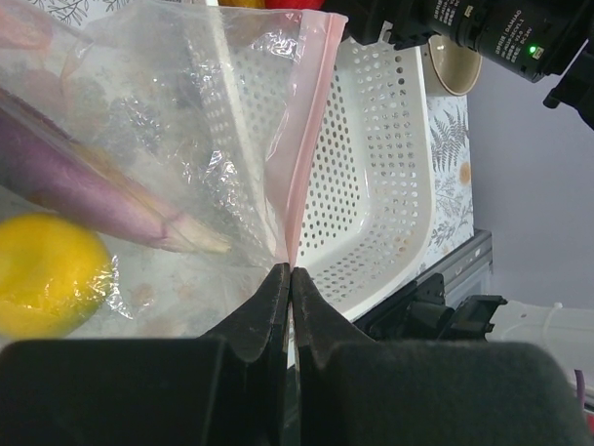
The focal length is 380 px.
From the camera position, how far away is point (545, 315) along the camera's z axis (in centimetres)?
42.1

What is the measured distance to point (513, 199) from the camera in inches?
27.94

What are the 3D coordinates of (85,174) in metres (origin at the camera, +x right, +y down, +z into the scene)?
(-0.115, -0.026, 0.206)

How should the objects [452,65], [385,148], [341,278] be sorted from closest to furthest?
1. [341,278]
2. [385,148]
3. [452,65]

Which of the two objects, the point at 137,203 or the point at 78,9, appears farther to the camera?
the point at 78,9

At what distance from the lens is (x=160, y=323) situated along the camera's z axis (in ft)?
1.089

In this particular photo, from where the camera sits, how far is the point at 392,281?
0.406m

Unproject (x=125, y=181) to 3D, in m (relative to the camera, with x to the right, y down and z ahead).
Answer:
(-0.099, -0.024, 0.220)

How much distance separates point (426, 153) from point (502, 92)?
351mm

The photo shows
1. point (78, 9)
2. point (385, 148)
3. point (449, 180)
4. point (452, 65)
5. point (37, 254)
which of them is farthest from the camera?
point (449, 180)

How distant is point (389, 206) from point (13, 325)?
39.1 cm

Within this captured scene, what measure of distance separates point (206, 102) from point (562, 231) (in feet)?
2.154

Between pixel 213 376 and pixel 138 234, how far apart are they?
208mm

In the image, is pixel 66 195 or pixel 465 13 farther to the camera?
pixel 465 13

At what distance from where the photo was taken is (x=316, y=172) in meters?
0.429

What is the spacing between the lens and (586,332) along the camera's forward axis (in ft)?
1.237

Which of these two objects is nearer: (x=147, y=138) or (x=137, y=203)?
(x=137, y=203)

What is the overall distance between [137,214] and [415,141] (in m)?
0.320

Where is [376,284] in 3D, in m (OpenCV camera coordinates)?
(0.083, 0.065, 0.402)

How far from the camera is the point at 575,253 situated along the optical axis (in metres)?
0.662

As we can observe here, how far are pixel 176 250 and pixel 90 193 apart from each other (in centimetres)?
5.7

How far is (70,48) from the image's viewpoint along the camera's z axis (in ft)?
0.885

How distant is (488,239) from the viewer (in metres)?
0.761
